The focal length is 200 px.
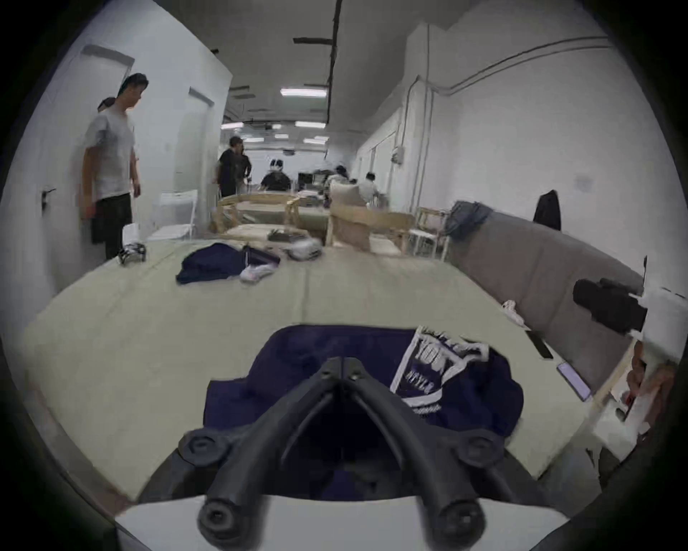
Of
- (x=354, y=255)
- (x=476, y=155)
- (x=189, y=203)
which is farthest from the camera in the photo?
(x=476, y=155)

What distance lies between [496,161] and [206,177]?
443.6 cm

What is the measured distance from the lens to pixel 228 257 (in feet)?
2.101

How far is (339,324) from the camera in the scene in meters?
0.466

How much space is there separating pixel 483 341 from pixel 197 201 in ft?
12.893

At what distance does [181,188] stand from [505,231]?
3552mm

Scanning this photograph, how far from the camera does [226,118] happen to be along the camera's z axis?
211.91 inches

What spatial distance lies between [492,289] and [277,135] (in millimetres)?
7996

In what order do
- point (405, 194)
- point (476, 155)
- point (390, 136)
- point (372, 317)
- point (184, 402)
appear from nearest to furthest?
point (184, 402)
point (372, 317)
point (476, 155)
point (405, 194)
point (390, 136)

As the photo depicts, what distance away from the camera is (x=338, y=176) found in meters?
4.229

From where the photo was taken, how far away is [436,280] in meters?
0.863

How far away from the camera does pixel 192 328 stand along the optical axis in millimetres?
386

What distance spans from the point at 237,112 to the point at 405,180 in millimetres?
6994

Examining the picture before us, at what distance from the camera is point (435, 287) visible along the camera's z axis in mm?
786

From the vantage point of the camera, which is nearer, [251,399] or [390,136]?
[251,399]

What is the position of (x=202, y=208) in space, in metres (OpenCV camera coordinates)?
(-2.443, -1.170, 2.850)

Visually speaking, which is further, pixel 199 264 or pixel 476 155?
pixel 476 155

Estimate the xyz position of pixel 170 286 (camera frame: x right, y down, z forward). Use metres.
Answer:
(-0.578, 0.032, 0.517)

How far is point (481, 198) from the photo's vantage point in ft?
7.598

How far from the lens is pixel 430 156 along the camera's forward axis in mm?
3195

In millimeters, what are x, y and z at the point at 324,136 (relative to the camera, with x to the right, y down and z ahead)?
(-721, -5028, 6208)

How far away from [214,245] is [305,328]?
532mm
